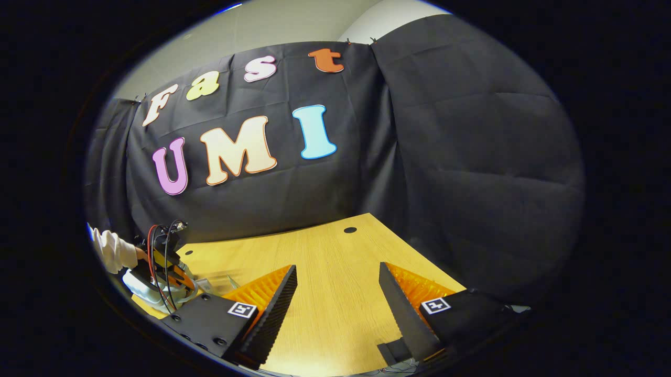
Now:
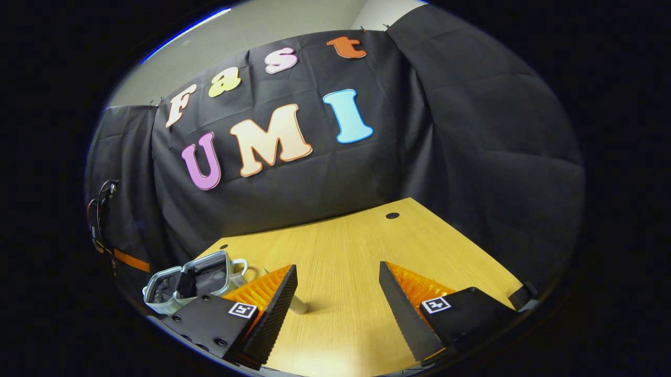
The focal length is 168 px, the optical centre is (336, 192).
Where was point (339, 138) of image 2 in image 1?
[304, 154]
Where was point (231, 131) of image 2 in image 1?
[202, 138]
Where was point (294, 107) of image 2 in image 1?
[264, 119]
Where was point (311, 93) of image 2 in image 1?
[282, 106]
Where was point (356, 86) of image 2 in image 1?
[326, 101]
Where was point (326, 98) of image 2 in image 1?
[295, 113]
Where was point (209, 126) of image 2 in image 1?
[182, 130]
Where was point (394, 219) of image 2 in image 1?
[352, 233]
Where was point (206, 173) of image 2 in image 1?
[174, 178]
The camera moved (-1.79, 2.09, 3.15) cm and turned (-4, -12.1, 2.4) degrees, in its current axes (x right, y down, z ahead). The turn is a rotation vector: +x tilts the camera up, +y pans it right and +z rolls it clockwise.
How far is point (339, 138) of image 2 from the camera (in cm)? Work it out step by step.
Same point in image 1: (304, 154)
Lens distortion: too large to triangulate
Depth ≈ 71.3 cm
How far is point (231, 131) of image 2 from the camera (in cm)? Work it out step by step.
Same point in image 1: (202, 138)
Lens distortion: too large to triangulate
Depth ≈ 69.3 cm
